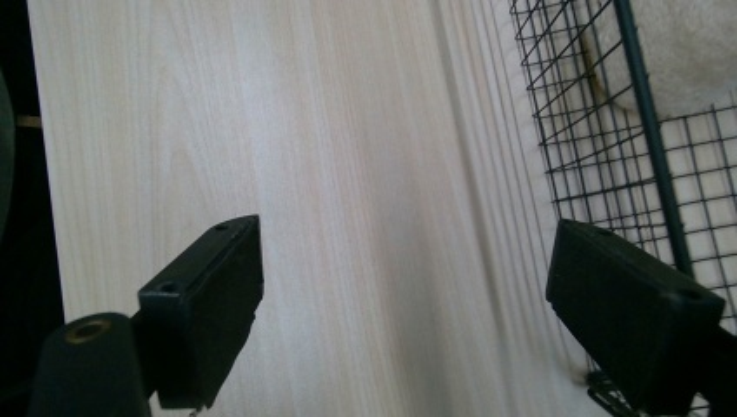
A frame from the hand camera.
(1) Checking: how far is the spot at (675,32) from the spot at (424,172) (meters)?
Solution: It's about 0.104 m.
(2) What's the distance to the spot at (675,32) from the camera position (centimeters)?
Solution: Somewhere near 13.0 cm.
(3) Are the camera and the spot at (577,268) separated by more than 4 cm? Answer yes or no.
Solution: yes
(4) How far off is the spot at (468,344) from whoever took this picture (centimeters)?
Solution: Roughly 17.4 cm.
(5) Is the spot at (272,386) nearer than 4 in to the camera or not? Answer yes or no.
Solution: no
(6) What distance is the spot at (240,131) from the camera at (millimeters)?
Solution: Close to 187 mm.
